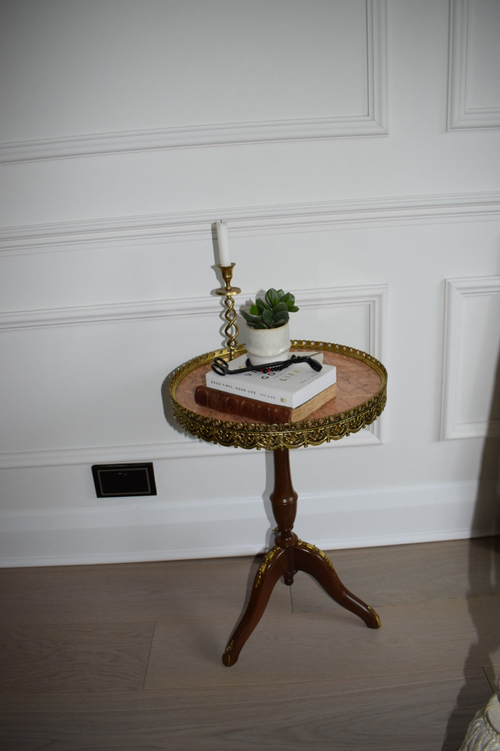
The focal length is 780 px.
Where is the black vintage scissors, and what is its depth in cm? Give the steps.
Location: (265, 367)
Edges: (212, 369), (320, 363)
Apparent size = sqrt((320 - 212)^2 + (369 - 363)^2) = 108 px
Real size: about 17.2 cm
Distance = focal length * real size / apparent size = 780 * 17.2 / 108 = 124.2 cm
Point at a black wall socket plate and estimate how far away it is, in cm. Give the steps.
Location: (123, 480)
Edges: (94, 480), (153, 480)
Apparent size = 153 - 94 = 59 px
Real size: about 12.4 cm
Distance = focal length * real size / apparent size = 780 * 12.4 / 59 = 163.9 cm
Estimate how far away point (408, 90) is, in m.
1.350
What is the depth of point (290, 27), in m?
1.314
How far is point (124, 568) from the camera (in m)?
1.635
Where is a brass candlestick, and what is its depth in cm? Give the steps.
Location: (229, 308)
Edges: (226, 266), (233, 359)
Apparent size = sqrt((233 - 226)^2 + (359 - 266)^2) = 93 px
Real size: about 16.4 cm
Distance = focal length * real size / apparent size = 780 * 16.4 / 93 = 137.5 cm
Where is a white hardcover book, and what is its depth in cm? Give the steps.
Location: (275, 382)
Edges: (206, 382), (335, 382)
Apparent size = 335 - 206 = 129 px
Real size: about 19.7 cm
Distance = focal length * real size / apparent size = 780 * 19.7 / 129 = 119.1 cm
